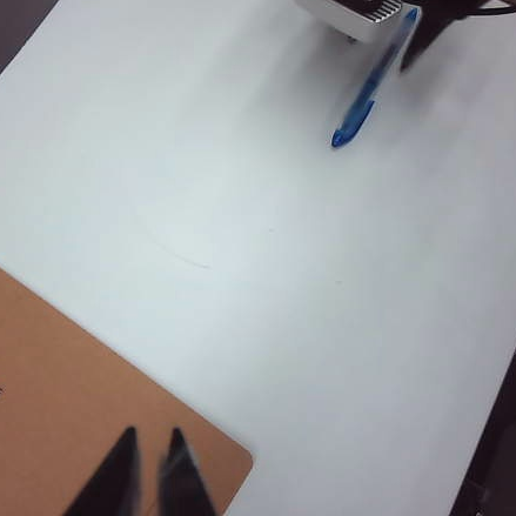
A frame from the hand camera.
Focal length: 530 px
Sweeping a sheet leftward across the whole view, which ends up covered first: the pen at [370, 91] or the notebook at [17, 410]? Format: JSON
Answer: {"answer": "the pen"}
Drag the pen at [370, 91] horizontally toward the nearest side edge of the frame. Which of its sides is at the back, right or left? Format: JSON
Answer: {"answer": "left"}
